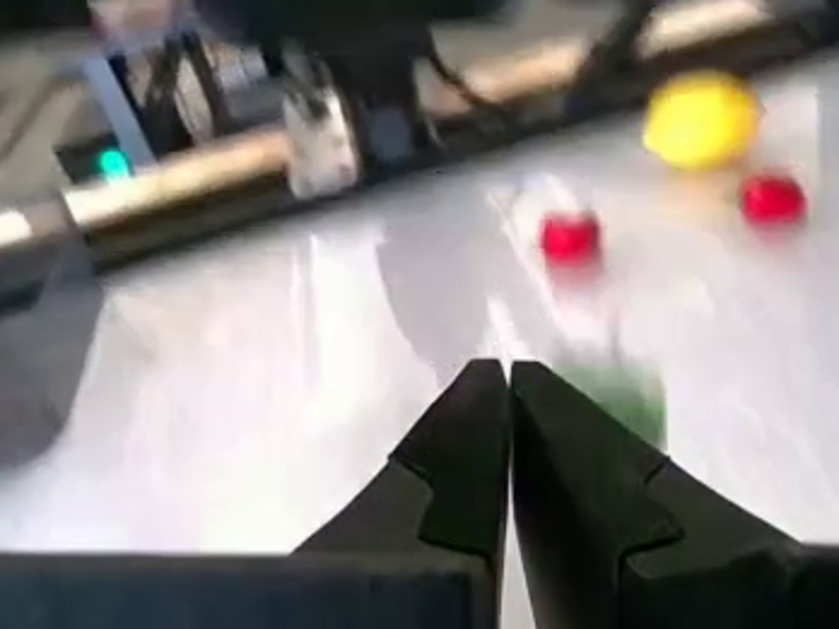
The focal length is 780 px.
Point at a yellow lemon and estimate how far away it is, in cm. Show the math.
Position in the image: (702, 116)
Edge pixels: (647, 120), (758, 120)
Apparent size = 758 - 647 = 111 px
Real size ≈ 6.6 cm
Distance from the camera = focal length * real size / apparent size = 780 * 6.6 / 111 = 46.4 cm
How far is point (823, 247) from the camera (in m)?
0.409
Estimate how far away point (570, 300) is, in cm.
42.3
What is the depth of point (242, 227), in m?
0.567
